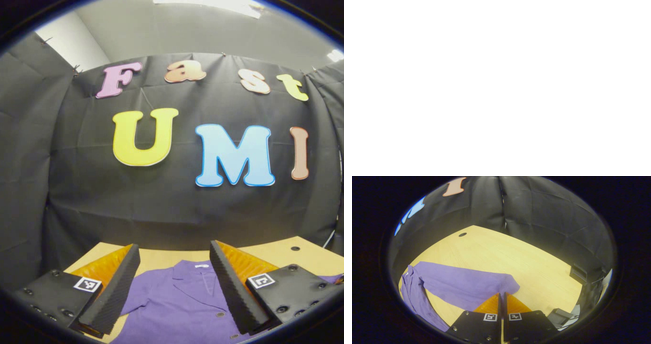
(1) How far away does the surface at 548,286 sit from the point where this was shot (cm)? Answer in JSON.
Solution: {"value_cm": 14.3}
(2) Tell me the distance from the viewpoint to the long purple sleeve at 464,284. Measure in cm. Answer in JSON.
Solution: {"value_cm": 15.6}
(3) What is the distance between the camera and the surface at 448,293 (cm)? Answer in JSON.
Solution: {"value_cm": 13.5}
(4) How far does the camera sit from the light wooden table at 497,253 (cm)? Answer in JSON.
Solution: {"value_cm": 23.3}
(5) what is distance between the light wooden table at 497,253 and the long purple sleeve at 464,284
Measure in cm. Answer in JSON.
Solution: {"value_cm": 14.2}
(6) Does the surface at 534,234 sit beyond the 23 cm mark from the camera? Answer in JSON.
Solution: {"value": true}
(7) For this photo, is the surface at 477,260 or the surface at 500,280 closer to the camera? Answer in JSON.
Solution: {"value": "surface at 500,280"}
